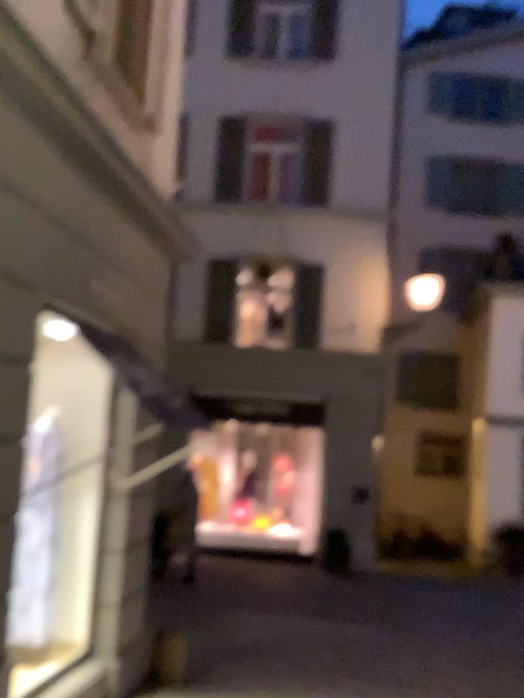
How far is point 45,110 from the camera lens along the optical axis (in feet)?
15.4

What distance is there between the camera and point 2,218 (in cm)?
436

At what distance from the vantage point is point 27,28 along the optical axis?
455 cm

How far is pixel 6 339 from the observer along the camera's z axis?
14.7ft
